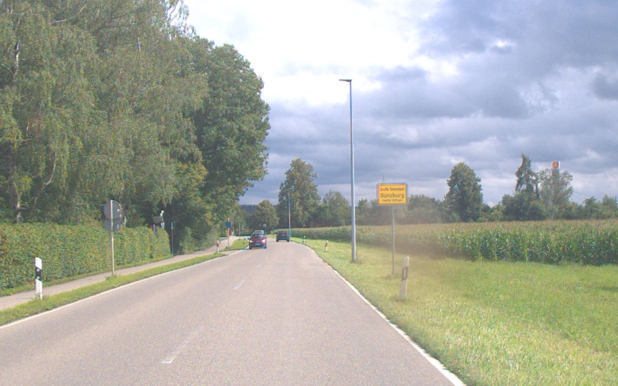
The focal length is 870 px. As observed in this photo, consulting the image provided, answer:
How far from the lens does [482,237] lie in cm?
4584

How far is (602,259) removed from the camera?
144 feet

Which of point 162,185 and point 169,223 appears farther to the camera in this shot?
point 169,223

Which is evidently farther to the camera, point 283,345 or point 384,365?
point 283,345

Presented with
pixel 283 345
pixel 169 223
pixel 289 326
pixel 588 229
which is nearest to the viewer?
pixel 283 345

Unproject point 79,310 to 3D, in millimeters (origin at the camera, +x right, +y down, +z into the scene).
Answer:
(-4424, 2168, 16752)

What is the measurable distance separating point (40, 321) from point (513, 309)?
9.04 metres

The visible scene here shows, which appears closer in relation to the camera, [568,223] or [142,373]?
[142,373]

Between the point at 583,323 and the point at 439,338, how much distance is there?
4222 millimetres

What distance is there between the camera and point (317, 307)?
16.9 meters

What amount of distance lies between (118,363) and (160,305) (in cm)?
746

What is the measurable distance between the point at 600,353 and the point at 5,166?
119ft

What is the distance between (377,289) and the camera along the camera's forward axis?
21104mm

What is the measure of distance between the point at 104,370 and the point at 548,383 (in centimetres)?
462

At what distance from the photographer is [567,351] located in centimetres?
1180

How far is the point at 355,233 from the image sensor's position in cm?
3951

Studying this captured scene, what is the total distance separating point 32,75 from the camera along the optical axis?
3779 cm

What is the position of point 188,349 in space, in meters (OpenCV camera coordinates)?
(-1.51, 1.86, 10.86)

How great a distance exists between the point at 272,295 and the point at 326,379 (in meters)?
11.0

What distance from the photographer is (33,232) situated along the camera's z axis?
34885mm

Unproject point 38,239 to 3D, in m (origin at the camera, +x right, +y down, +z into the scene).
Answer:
(-10.95, 1.81, 35.21)

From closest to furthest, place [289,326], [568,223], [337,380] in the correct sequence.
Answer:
[337,380]
[289,326]
[568,223]

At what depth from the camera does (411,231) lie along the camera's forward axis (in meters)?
65.4
